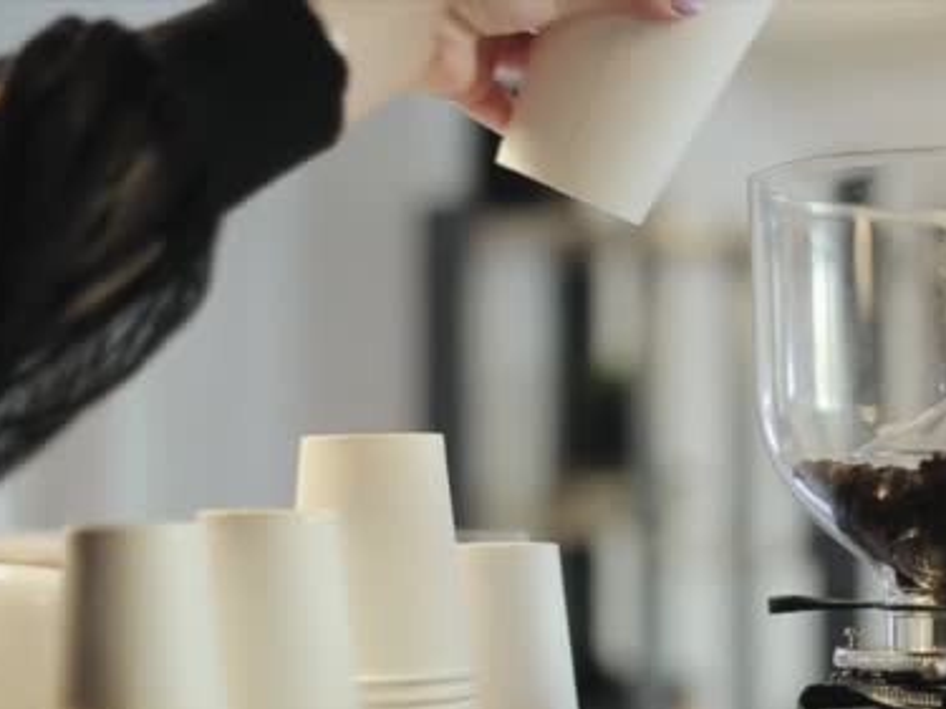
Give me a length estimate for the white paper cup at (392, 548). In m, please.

0.10m.

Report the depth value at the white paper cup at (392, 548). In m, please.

1.24m.

